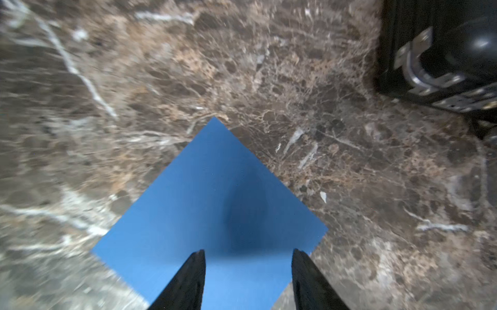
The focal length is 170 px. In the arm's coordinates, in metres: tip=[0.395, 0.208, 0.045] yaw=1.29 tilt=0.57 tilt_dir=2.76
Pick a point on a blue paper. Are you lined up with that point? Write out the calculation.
Blue paper: at (216, 204)
Where the gripper would land: (244, 238)
Gap right in the image ~ -0.021 m
Gap up in the image ~ 0.022 m
Image right, in the arm's axes = (cos(yaw), sin(yaw)) = (cos(1.29), sin(1.29)) = (0.277, 0.961)
Image up, in the arm's axes = (-sin(yaw), cos(yaw)) = (-0.961, 0.277)
Move = gap right * image right + gap up * image up = -0.021 * (0.277, 0.961) + 0.022 * (-0.961, 0.277) = (-0.027, -0.014) m
Target = tip + move = (0.395, 0.208) + (-0.027, -0.014) = (0.368, 0.194) m
Length of the move = sqrt((-0.027)**2 + (-0.014)**2) = 0.030 m
Lined up (within 0.02 m)? 0.030 >= 0.02, so no
